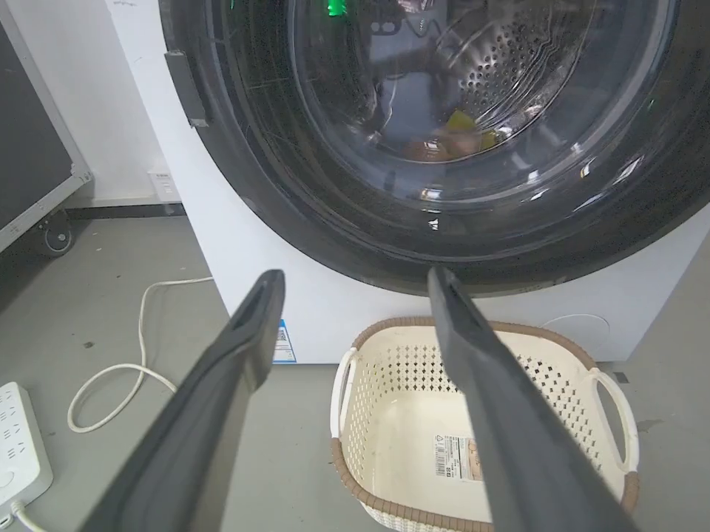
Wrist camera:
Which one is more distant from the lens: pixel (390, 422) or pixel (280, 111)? Pixel (390, 422)
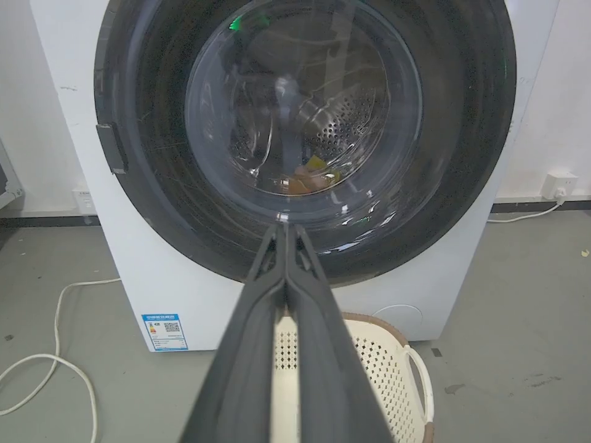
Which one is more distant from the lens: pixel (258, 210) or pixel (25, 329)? Pixel (25, 329)
